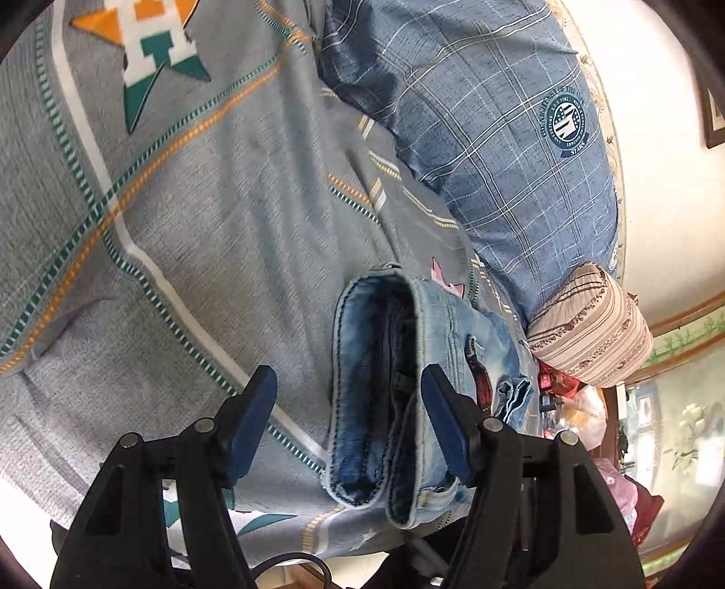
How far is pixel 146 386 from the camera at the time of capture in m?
0.08

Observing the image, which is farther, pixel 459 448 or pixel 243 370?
pixel 243 370

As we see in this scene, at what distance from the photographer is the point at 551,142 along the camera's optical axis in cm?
38.2

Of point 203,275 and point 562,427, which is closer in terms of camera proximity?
point 203,275

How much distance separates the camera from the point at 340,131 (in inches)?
9.33

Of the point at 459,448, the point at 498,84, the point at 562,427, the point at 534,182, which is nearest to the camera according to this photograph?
the point at 459,448

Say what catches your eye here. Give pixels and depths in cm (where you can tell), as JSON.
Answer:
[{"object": "light blue jeans", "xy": [385, 399]}, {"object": "blue plaid pillow", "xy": [499, 136], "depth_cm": 38.4}, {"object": "striped beige pillow", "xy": [594, 331]}, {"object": "grey bedspread", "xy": [181, 227], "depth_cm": 10.8}]

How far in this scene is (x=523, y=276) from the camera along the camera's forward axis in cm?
58.2

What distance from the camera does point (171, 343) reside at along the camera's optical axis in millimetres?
93

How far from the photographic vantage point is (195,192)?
116mm

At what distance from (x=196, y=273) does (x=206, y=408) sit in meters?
0.06

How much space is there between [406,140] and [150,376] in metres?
0.45

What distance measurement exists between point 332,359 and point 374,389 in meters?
0.03

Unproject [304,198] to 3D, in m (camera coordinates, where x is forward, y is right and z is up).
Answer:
(0.173, -0.031, 0.064)

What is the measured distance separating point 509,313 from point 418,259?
1.322 ft

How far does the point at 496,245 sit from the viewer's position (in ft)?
1.77

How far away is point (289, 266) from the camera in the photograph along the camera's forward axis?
150 millimetres

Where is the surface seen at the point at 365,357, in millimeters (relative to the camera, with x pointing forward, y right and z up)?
(159, 8, -35)
